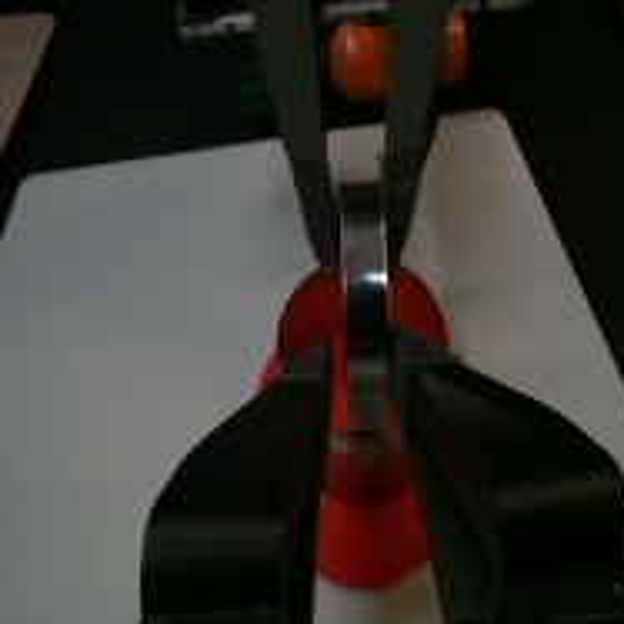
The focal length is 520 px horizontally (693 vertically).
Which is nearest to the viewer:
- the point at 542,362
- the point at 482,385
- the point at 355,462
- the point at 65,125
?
the point at 482,385

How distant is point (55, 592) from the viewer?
7.01 inches

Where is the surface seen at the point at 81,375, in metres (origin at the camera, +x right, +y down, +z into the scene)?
(-0.094, 0.019, 0.220)

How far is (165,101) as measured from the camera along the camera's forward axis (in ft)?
1.04

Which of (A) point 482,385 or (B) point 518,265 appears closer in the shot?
(A) point 482,385

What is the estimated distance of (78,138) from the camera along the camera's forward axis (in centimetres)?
30.7

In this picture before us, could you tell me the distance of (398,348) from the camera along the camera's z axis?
0.13 m

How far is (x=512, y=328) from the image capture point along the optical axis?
211 mm

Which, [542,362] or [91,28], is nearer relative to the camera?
[542,362]

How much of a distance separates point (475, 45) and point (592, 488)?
297 mm

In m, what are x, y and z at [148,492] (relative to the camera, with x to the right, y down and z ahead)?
(-0.058, 0.048, 0.192)

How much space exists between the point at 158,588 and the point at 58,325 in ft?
0.62

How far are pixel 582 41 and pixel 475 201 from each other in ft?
0.47

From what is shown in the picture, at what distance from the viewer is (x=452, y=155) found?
0.879 feet

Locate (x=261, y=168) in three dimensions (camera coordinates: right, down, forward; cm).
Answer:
(-2.6, -5.7, 27.7)

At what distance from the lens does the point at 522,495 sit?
0.07 m

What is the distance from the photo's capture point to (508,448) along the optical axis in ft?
0.26

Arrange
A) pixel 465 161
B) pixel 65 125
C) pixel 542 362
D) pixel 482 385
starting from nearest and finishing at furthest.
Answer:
pixel 482 385 < pixel 542 362 < pixel 465 161 < pixel 65 125

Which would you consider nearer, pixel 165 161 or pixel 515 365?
pixel 515 365

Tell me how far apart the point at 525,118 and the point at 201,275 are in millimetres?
187

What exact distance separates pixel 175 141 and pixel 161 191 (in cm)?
3.4

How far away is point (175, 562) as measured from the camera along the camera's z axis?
7.3 cm

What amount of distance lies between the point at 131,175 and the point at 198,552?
240 mm
